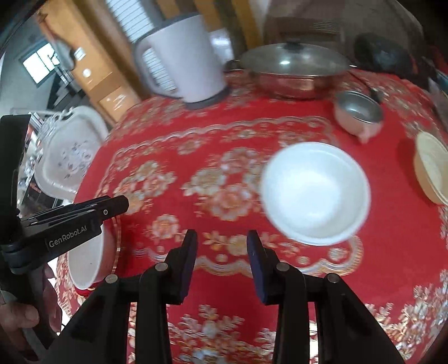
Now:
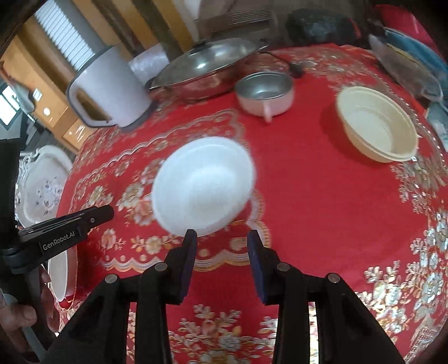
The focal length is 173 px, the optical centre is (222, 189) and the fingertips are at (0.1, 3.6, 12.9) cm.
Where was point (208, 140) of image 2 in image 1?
[321, 146]
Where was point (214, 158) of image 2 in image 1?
[325, 166]
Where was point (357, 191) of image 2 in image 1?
[418, 223]
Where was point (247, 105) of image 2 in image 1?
[343, 120]
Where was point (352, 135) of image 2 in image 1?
[423, 175]
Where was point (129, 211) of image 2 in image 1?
[202, 199]
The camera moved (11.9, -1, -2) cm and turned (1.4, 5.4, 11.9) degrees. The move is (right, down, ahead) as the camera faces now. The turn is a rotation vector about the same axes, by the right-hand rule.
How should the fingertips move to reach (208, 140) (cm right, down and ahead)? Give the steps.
In image 1: (321, 146)
Lens distortion: too large to triangulate
Estimated depth ≈ 22.6 cm
Right of the camera ≈ -1.9 cm
Down from the camera ≈ -6.6 cm
Offset = (right, down, depth) − fingertips = (-1.9, -6.6, 22.6) − (0.1, 3.6, 12.9) = (-2.0, -10.2, 9.7) cm
Between the fingers? no
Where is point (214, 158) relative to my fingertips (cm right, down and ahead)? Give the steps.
In image 1: (325, 166)
Lens distortion: too large to triangulate
Estimated depth ≈ 23.1 cm
Right of the camera = (x − centre x) × depth / focal length = (214 − 222) × 23.1 / 173 = -1.1 cm
Down from the camera = (y − centre y) × depth / focal length = (158 − 189) × 23.1 / 173 = -4.1 cm
Offset = (right, down, depth) − fingertips = (-1.1, -4.1, 23.1) − (0.1, 3.6, 12.9) = (-1.2, -7.7, 10.2) cm
Between the fingers? no
